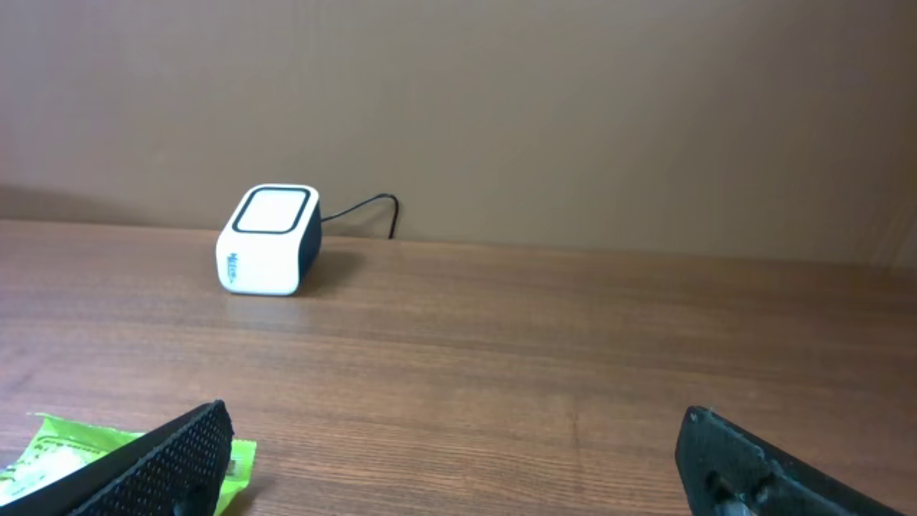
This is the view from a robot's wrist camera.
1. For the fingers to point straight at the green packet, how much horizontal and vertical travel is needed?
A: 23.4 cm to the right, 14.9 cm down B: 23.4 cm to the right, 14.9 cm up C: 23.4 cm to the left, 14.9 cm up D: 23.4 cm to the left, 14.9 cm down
D
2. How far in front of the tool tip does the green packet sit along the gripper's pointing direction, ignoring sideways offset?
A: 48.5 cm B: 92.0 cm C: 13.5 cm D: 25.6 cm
C
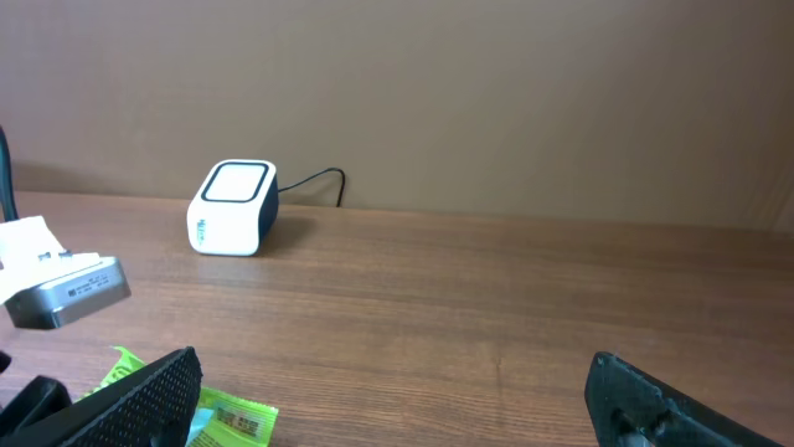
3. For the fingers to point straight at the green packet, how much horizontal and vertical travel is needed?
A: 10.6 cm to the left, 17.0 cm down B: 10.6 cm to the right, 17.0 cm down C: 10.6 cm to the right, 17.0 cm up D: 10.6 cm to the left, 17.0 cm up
A
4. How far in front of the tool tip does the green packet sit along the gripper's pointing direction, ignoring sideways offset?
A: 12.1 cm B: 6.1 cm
A
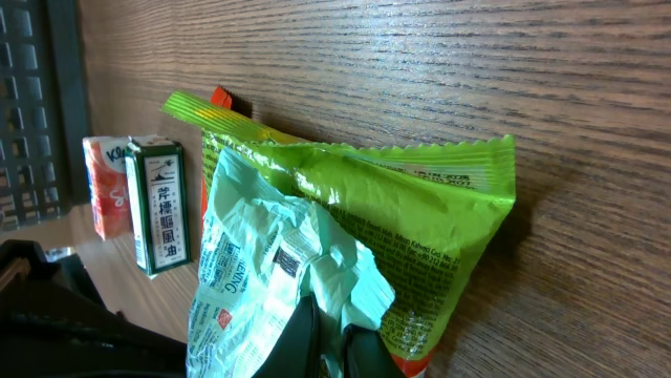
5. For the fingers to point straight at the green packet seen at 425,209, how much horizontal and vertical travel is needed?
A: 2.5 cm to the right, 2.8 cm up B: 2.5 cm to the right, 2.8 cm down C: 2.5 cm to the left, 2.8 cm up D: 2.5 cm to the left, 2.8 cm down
A
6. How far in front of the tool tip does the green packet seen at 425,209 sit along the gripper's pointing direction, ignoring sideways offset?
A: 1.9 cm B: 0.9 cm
B
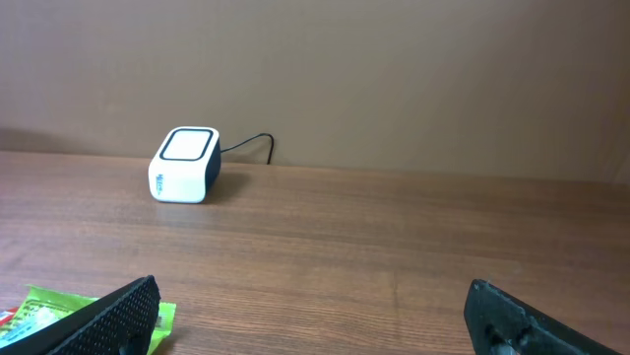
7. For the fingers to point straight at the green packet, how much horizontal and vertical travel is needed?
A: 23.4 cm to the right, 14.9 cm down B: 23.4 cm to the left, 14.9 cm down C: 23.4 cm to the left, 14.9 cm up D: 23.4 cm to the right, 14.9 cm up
B
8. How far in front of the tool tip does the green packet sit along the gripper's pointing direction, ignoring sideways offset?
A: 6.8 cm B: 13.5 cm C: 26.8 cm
B
